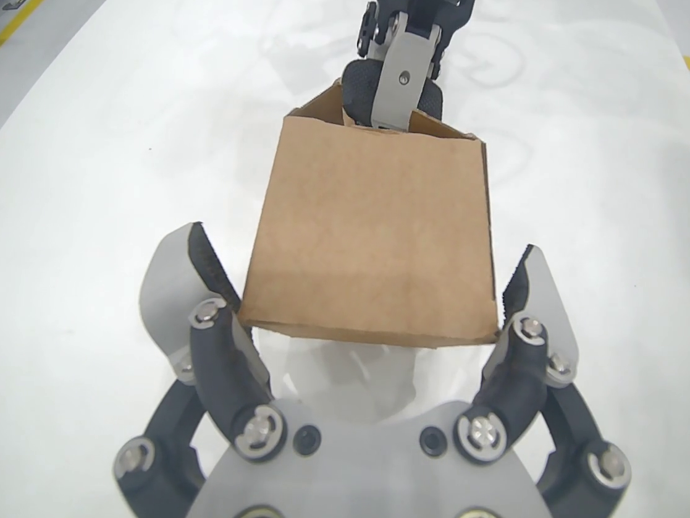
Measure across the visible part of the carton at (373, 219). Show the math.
True size ≈ 8.3 cm
Endpoints: (265, 199), (490, 242)
Apparent size = √((490 − 265)² + (242 − 199)²) = 229 px
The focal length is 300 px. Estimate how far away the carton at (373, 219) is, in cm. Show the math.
Depth = focal length × true size ÷ apparent size = 300 × 8.3 ÷ 229 = 10.9 cm
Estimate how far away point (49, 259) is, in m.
0.17
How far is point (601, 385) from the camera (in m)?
0.16
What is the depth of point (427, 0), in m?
0.12
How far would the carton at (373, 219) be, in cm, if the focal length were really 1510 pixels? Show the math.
Depth = focal length × true size ÷ apparent size = 1510 × 8.3 ÷ 229 = 54.7 cm
